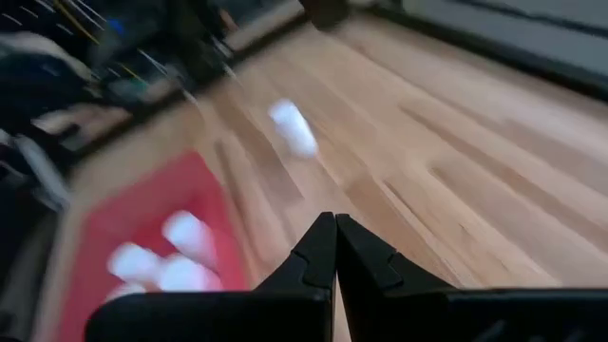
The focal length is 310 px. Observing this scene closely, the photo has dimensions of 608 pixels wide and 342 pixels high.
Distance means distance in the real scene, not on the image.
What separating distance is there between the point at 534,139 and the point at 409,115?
0.143 m

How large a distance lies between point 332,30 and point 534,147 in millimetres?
476

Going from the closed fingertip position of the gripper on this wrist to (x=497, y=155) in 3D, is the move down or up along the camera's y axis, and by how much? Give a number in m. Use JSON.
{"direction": "up", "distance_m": 0.035}

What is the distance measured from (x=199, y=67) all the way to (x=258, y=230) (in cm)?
46.7

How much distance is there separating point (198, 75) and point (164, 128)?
5.62 inches

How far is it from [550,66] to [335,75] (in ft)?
0.998

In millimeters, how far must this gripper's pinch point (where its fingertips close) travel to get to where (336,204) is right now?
257

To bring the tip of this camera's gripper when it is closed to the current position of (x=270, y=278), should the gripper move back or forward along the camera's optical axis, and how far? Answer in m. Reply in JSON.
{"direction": "back", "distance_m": 0.046}

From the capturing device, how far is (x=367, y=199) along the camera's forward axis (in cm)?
35.2

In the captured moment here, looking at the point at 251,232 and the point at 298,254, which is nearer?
the point at 298,254

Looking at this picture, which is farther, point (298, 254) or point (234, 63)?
point (234, 63)

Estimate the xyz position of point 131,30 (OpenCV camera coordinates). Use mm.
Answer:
(-601, -475, 1030)

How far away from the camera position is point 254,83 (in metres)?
0.640

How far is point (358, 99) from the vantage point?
0.476 meters

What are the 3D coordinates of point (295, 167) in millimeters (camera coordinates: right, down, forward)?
(-18, -5, 430)

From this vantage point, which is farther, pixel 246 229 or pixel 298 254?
pixel 246 229

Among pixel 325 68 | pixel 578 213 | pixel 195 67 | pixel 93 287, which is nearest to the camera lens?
pixel 578 213

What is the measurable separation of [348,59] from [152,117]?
1.515 ft

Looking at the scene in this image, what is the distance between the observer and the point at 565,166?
0.958 feet

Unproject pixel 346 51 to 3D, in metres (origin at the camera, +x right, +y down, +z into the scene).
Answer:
(0.071, -0.227, 0.582)

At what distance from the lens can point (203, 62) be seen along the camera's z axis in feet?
2.245

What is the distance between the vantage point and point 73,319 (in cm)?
32.1

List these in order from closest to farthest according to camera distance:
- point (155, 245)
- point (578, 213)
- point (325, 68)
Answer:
point (578, 213) < point (155, 245) < point (325, 68)

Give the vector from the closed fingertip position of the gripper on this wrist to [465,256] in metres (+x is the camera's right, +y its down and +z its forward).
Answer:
(0.130, 0.059, 0.166)

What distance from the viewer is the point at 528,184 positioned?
0.294m

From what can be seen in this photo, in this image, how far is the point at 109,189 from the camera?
58.1 centimetres

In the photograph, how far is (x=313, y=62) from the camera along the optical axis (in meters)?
0.602
